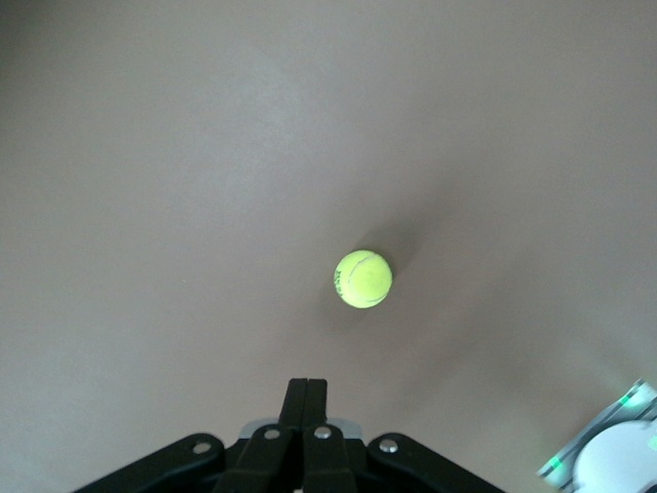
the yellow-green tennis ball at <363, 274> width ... 6.3 centimeters.
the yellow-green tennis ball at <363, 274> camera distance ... 43.5 centimeters.
